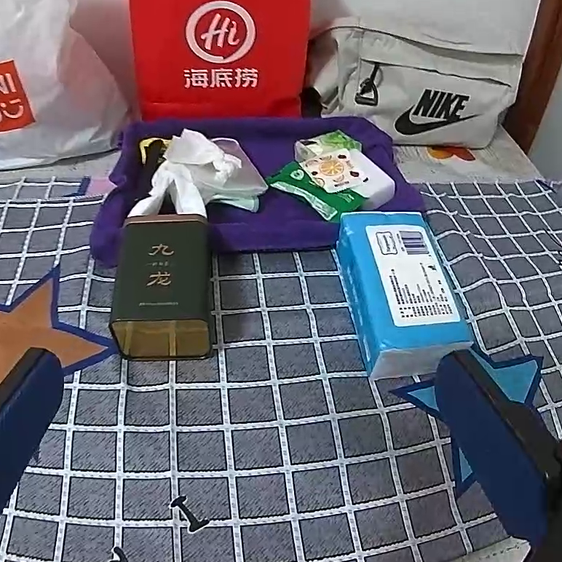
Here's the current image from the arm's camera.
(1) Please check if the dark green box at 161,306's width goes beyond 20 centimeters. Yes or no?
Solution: no
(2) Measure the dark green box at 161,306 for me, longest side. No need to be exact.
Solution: 13 centimeters
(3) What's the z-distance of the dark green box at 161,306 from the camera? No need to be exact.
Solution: 33 centimeters
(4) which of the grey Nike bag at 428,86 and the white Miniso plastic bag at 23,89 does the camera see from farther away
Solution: the grey Nike bag
